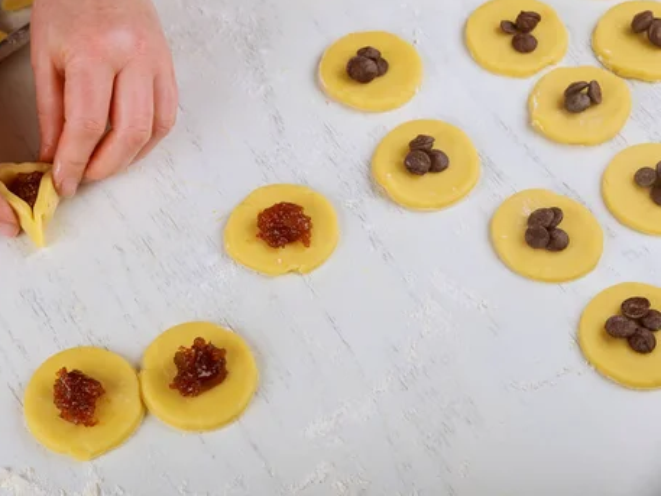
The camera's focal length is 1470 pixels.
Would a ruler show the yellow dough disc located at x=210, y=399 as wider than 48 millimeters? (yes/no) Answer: Yes.
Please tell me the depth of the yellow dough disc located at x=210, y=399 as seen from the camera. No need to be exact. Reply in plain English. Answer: Depth: 860 millimeters.
